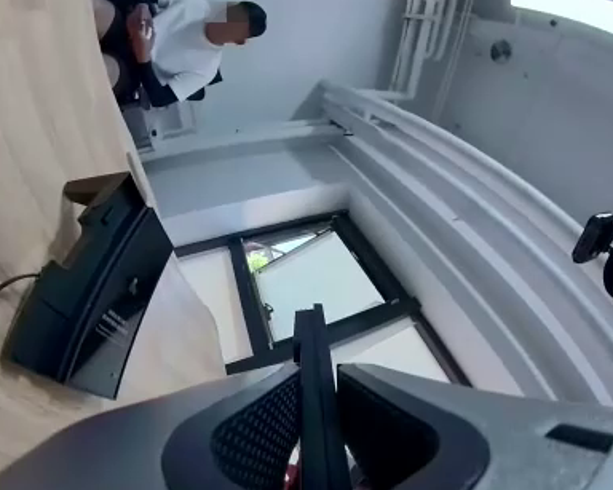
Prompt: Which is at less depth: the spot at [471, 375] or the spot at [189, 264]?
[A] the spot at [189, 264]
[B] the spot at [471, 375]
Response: B

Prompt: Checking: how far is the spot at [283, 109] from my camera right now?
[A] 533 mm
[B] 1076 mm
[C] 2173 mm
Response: C

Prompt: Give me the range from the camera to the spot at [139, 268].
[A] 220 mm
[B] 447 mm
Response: A

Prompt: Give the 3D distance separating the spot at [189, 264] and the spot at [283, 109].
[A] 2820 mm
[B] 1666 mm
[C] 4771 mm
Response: B

